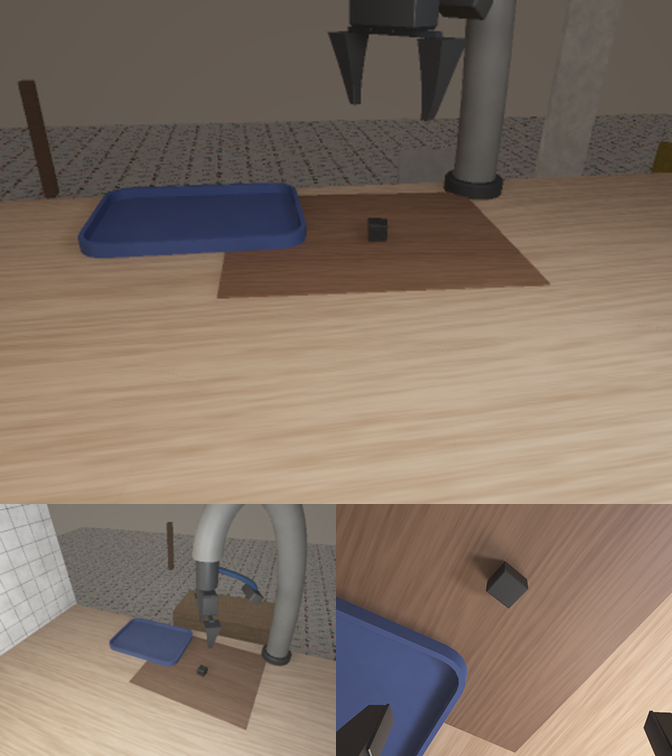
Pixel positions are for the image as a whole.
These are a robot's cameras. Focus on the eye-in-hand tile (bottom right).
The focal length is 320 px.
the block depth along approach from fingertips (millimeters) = 134
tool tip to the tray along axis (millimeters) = 149
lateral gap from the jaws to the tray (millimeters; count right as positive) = -121
